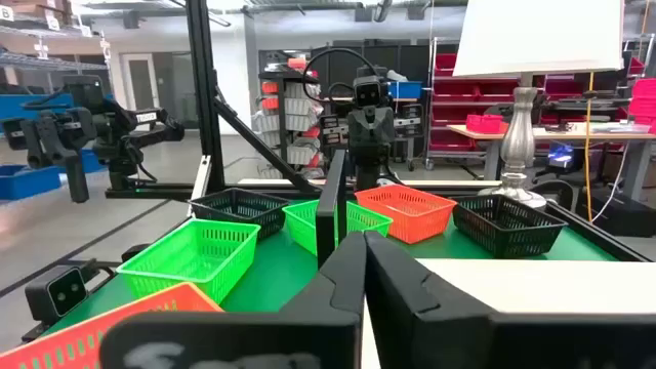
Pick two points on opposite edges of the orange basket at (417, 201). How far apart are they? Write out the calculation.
Real size ≈ 15.6 cm
Opposite edges: (358, 200), (446, 226)
Size in pixels = sqrt((446 - 358)^2 + (226 - 200)^2) = 92 px
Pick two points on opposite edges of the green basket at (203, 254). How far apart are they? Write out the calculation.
Real size ≈ 13.8 cm
Opposite edges: (134, 256), (250, 263)
Size in pixels = sqrt((250 - 134)^2 + (263 - 256)^2) = 116 px
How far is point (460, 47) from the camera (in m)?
0.611
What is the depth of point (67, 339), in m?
0.272
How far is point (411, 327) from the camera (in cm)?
6.1
